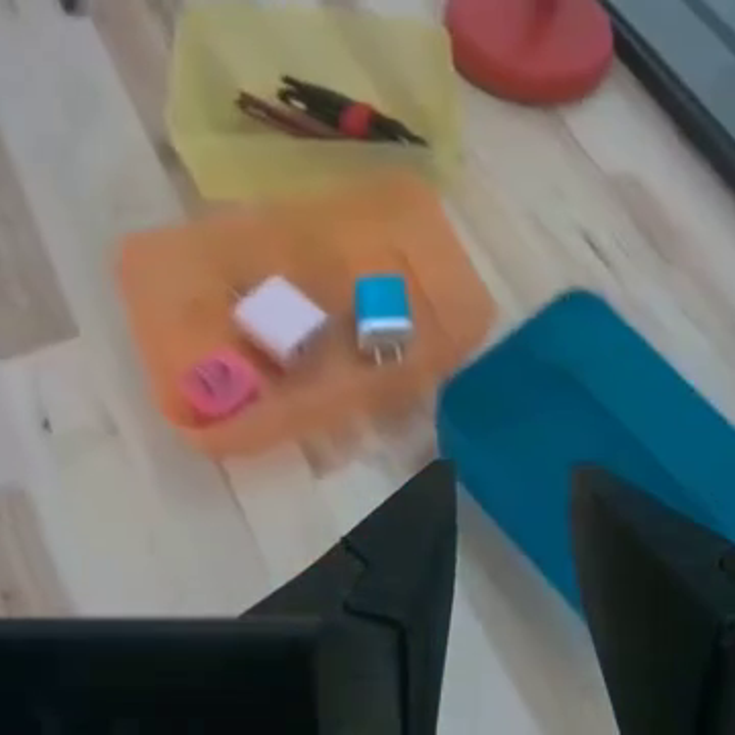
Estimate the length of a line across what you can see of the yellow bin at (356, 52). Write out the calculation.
Physical size ≈ 18.9 cm
Edge pixels: (168, 102), (458, 102)
Size in pixels = 458 − 168 = 290 px
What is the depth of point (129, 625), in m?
0.035
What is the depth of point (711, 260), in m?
0.501
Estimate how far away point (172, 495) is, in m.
0.368
